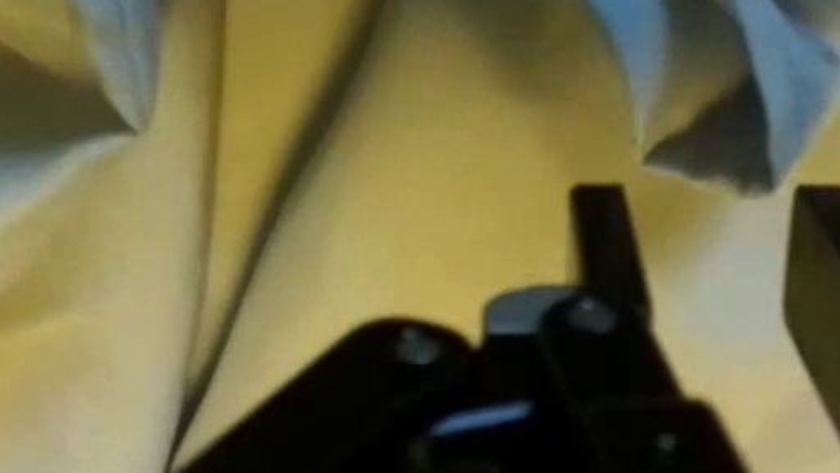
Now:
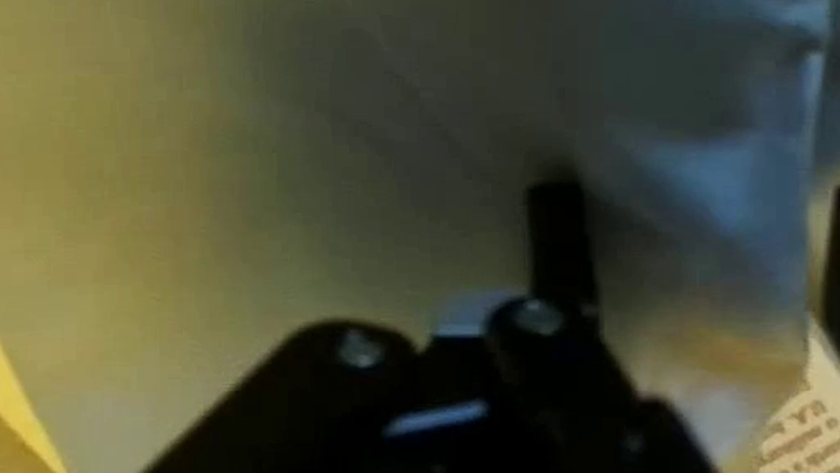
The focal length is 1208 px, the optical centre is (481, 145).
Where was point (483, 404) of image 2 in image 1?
on the gripper
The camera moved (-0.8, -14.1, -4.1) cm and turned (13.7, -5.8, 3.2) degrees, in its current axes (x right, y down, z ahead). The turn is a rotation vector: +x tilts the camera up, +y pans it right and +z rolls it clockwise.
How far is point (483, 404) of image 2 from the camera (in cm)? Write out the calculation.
Same point in image 1: it moves with the camera, so can't triangulate
Depth by eye ≈ 12.0 cm
